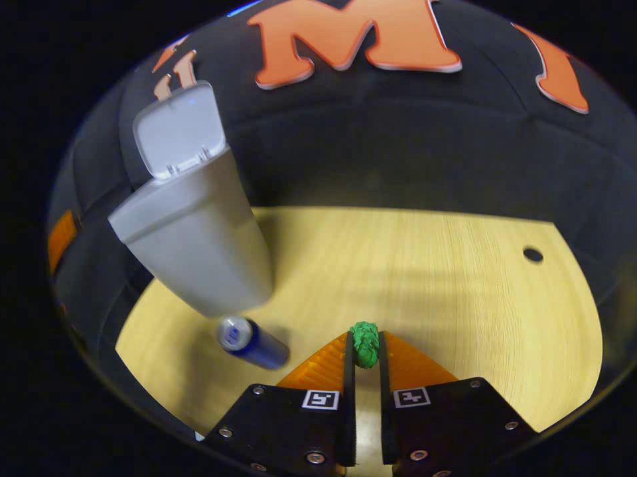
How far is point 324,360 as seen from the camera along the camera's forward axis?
101mm

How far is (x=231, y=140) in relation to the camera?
48.6 cm

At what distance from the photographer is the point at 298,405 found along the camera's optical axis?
57 mm

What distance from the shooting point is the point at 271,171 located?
1.814 feet

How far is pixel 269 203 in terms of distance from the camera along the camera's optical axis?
0.637 metres

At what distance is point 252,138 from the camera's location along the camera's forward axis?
1.599 ft

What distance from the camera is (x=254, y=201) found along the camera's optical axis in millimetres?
632

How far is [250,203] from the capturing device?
0.634 metres

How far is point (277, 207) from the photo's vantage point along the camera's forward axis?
26.34 inches

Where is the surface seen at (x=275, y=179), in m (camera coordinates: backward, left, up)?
(-0.570, 0.121, 0.184)
